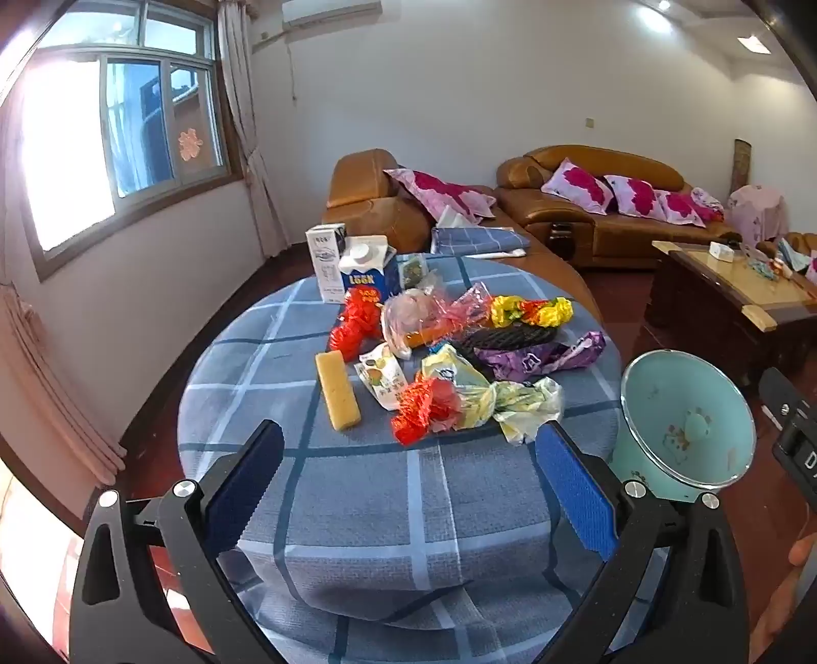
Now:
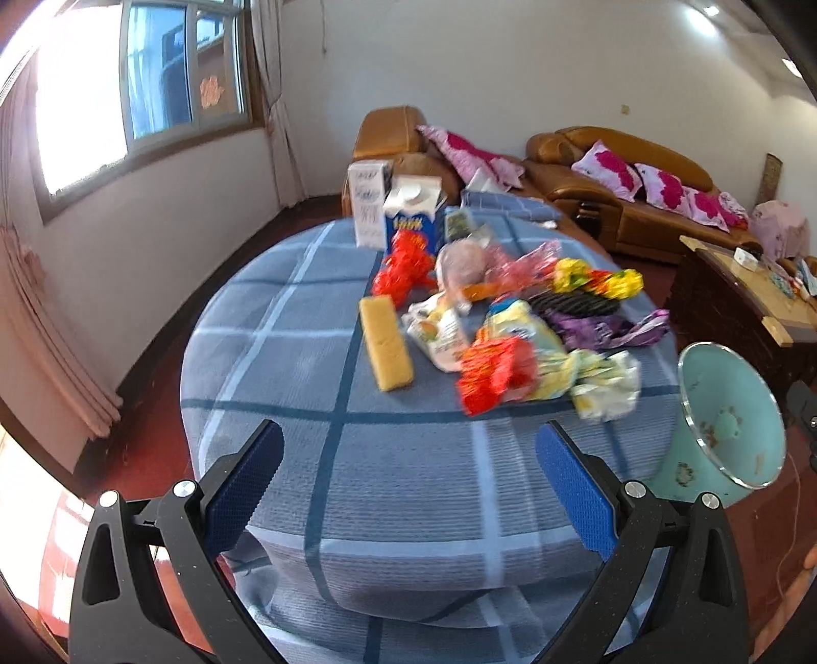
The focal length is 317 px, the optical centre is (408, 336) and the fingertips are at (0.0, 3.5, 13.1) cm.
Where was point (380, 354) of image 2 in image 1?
[333, 400]
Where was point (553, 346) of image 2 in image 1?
[475, 381]
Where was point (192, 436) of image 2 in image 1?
[188, 473]
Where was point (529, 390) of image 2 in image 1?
[455, 421]
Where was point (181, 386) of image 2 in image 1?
[178, 433]
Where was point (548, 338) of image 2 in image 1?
[472, 374]
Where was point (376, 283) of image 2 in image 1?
[332, 338]
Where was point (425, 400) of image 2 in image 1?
[371, 435]
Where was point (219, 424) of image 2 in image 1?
[210, 462]
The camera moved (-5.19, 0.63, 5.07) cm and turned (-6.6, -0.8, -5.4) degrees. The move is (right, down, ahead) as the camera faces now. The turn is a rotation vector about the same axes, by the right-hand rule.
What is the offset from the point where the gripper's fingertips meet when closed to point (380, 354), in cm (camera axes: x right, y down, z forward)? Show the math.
Same point in image 1: (333, 400)
Lens distortion: too large to triangulate
Depth ≈ 25.6 cm
Right of the camera = (x − centre x) × depth / focal length = (380 − 408) × 25.6 / 317 = -2.3 cm
Down from the camera = (y − centre y) × depth / focal length = (354 − 336) × 25.6 / 317 = 1.5 cm
From the fingertips = (right, down, depth) − fingertips = (-2.3, 1.5, 25.6) − (0.0, 3.5, 13.1) = (-2.3, -2.0, 12.5) cm
Would the fingertips close on that exact spot? no
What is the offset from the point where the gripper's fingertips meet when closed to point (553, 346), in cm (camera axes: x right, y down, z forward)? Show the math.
Same point in image 1: (475, 381)
Lens distortion: too large to triangulate
Depth ≈ 22.9 cm
Right of the camera ≈ 11.3 cm
Down from the camera ≈ 0.8 cm
From the fingertips = (right, down, depth) − fingertips = (11.3, 0.8, 22.9) − (0.0, 3.5, 13.1) = (11.3, -2.7, 9.8) cm
Would the fingertips close on that exact spot? no
